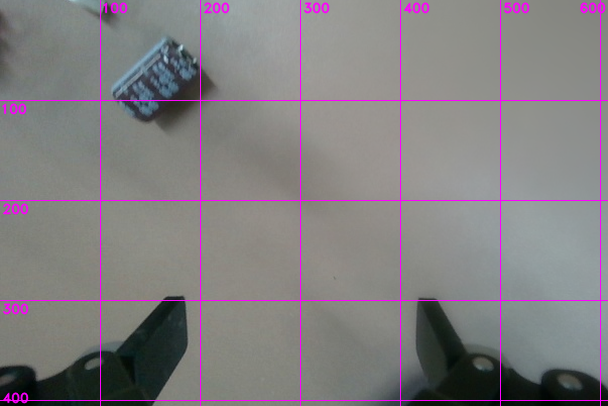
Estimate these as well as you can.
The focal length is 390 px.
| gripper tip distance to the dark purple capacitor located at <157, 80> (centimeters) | 15.5 |
